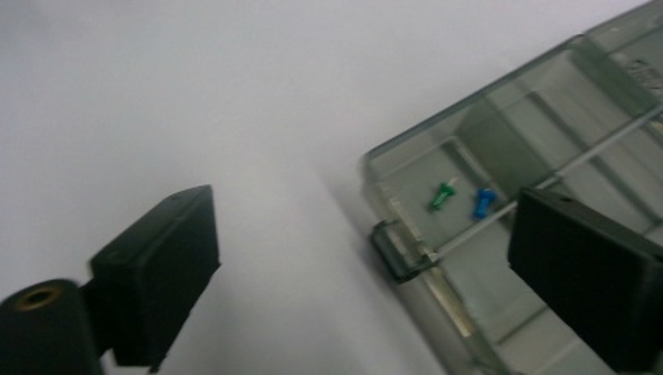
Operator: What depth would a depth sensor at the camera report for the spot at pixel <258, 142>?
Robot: 0.189 metres or so.
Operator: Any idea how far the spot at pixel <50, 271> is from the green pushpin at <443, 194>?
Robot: Around 0.198 metres.
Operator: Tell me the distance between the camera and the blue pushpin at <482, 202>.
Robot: The camera is 0.173 metres from the blue pushpin at <482, 202>.
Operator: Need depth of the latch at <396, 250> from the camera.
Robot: Roughly 0.140 metres.
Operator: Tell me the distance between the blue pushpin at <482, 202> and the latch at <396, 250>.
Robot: 0.063 metres
